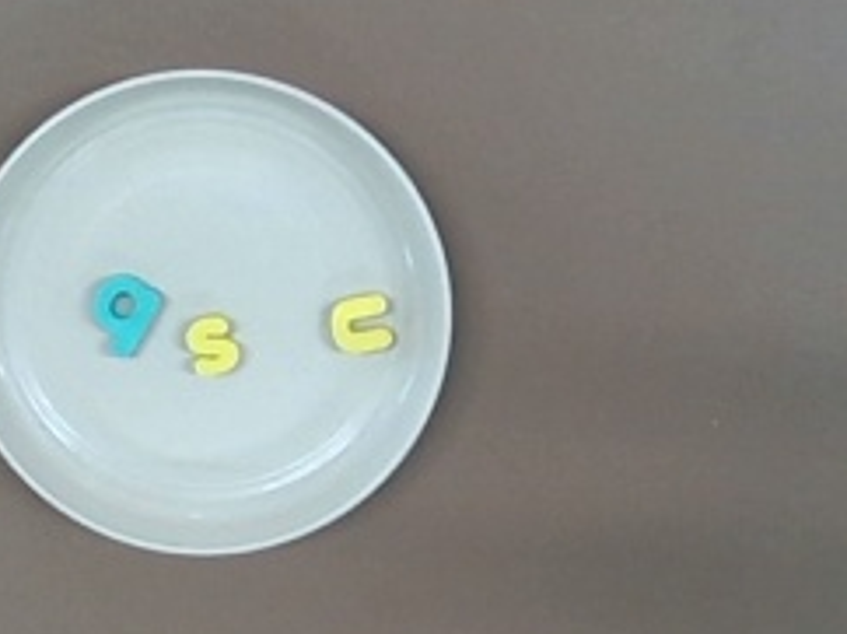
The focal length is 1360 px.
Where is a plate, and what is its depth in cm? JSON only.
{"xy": [201, 271], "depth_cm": 55.8}
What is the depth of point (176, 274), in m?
0.56
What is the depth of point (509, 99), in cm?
54.7
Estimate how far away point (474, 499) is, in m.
0.59
